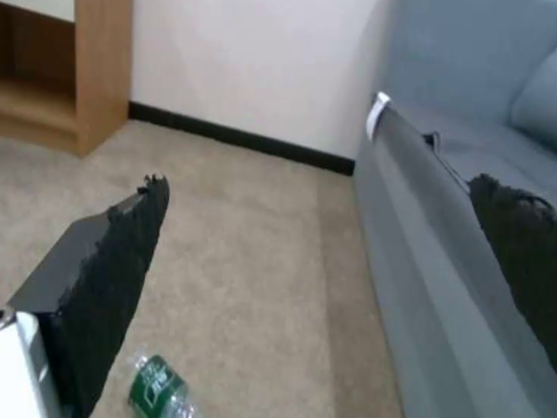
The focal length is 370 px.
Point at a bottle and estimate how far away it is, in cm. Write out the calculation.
Location: (158, 393)
Edge pixels: (133, 407), (187, 387)
Size in the image = sqrt((187 - 133)^2 + (407 - 387)^2) = 58 px
Real size ≈ 7.2 cm
Depth = focal length * real size / size in the image = 370 * 7.2 / 58 = 45.9 cm
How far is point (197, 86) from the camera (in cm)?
128.6
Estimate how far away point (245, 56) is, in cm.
125.4
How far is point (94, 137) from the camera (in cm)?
107.4
